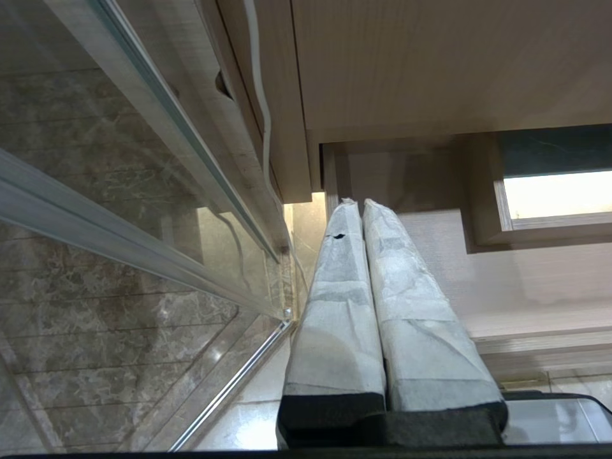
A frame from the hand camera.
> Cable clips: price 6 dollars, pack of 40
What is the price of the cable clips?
6 dollars
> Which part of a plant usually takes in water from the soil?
The roots.
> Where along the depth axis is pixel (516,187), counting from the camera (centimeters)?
Around 74.6 cm
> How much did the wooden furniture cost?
Can't tell from the photo.
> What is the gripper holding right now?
The gripper doesn't appear to be holding anything.
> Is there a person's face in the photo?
No.
